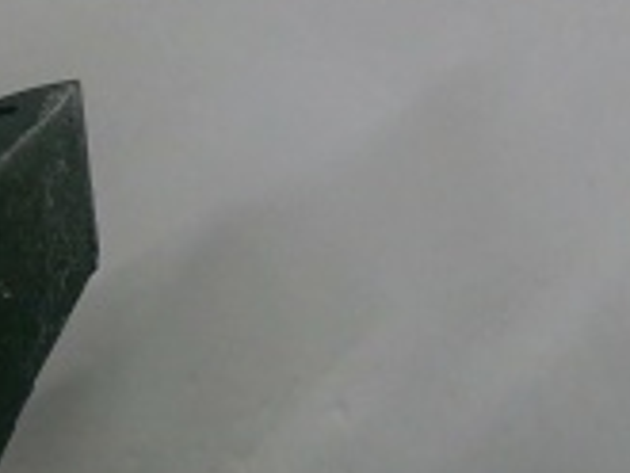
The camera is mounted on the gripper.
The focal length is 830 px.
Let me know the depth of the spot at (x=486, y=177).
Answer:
around 0.148 metres
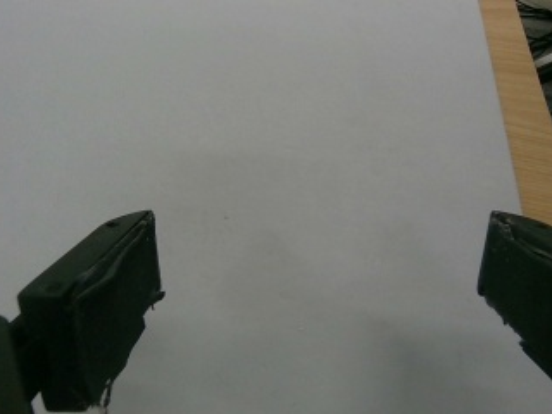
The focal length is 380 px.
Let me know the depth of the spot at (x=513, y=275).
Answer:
around 0.080 metres
